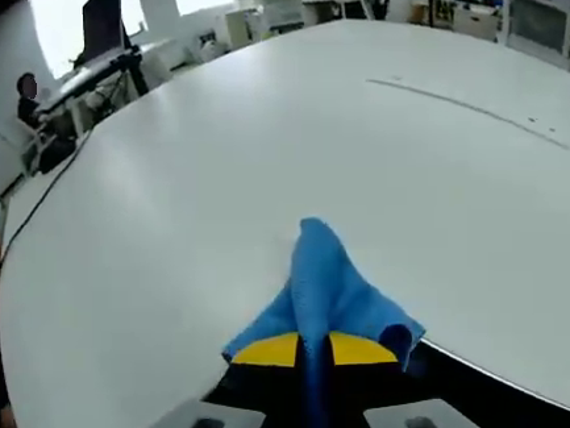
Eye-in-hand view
What's the extra depth of pixel 98,223 beyond pixel 406,221? No need to be exact. Reply in plain English.
Answer:
6 cm.
am i right that pixel 145,109 is further from camera than pixel 141,344
Answer:
Yes
Could you check which is nearer to the camera, pixel 420,71 or pixel 228,249? Reply in plain English.
Answer:
Closer: pixel 228,249
What's the distance to pixel 221,96 from the camera position? No need to be exact. Reply in plain English.
Answer:
Around 40 cm.
Next, the distance between pixel 228,249 and pixel 98,223. No need to be exact. Reply in plain English.
Answer:
I get 16 cm.
dist pixel 141,344 to pixel 406,221? No need to be exact. Reply in plain English.
Answer:
19 cm or so.
